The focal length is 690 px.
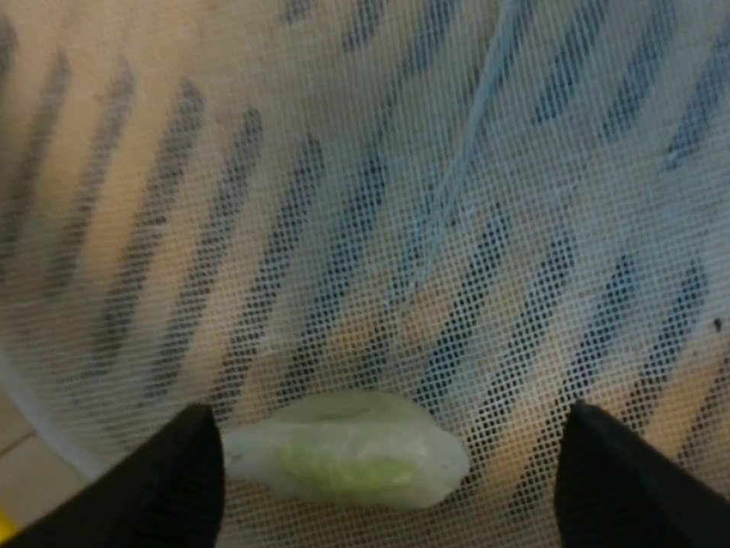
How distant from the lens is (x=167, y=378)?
0.515ft

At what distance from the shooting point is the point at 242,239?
0.495 feet

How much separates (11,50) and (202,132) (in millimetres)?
48

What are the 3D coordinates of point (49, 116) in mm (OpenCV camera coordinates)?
(-70, -35, 156)

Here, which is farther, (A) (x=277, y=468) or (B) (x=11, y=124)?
(B) (x=11, y=124)

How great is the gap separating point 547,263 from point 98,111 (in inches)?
4.13

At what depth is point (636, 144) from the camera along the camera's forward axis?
0.469 ft

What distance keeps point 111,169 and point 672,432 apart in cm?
13.5

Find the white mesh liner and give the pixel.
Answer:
(417, 191)

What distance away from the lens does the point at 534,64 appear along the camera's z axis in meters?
0.143

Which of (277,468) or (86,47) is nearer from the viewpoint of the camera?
(277,468)

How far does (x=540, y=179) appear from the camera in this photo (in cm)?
14.5

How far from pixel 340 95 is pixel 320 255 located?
35 mm

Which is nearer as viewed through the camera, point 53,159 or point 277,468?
point 277,468

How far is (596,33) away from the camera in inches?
5.57

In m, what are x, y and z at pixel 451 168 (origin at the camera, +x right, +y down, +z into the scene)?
(0.018, -0.022, 0.146)

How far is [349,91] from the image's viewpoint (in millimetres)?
149

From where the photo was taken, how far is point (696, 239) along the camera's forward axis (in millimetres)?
144
